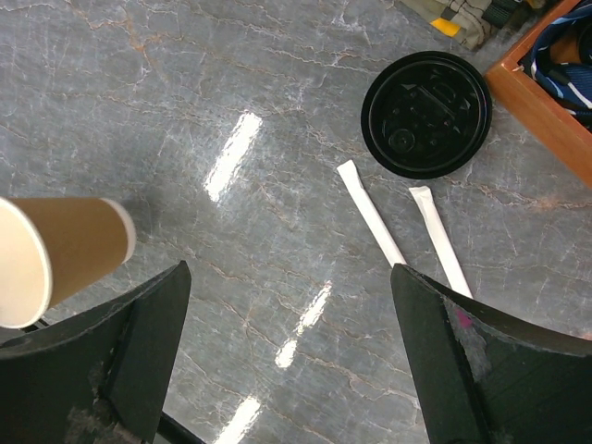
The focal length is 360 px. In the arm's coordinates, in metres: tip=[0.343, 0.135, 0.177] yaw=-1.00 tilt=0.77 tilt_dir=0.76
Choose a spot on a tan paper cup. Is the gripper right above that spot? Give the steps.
Tan paper cup: at (60, 242)
Spot straight below the gripper: (325, 225)
Offset right in the picture ≈ -0.157 m
Offset up in the picture ≈ 0.000 m
Picture right, in the arm's axes = (cos(yaw), sin(yaw)) = (cos(-1.00), sin(-1.00)) = (0.540, -0.841)
Picture up, in the arm's axes = (-sin(yaw), cos(yaw)) = (0.841, 0.540)
Move = offset right * picture right + offset up * picture up = -0.157 * (0.540, -0.841) + 0.000 * (0.841, 0.540) = (-0.085, 0.132) m
Goal = tip + move = (0.343, 0.135) + (-0.085, 0.132) = (0.258, 0.267) m
Distance to move = sqrt((-0.085)^2 + 0.132^2) = 0.157 m
Lined up (within 0.02 m)? 0.157 >= 0.02, so no
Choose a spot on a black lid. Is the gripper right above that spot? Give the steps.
Black lid: at (426, 110)
Spot straight below the gripper: (325, 225)
Offset right in the picture ≈ 0.079 m
Offset up in the picture ≈ 0.091 m
Picture right, in the arm's axes = (cos(yaw), sin(yaw)) = (cos(-1.00), sin(-1.00)) = (0.540, -0.841)
Picture up, in the arm's axes = (-sin(yaw), cos(yaw)) = (0.841, 0.540)
Move = offset right * picture right + offset up * picture up = 0.079 * (0.540, -0.841) + 0.091 * (0.841, 0.540) = (0.119, -0.017) m
Goal = tip + move = (0.343, 0.135) + (0.119, -0.017) = (0.462, 0.118) m
Distance to move = sqrt(0.119^2 + (-0.017)^2) = 0.120 m
Lined up (within 0.02 m)? 0.120 >= 0.02, so no
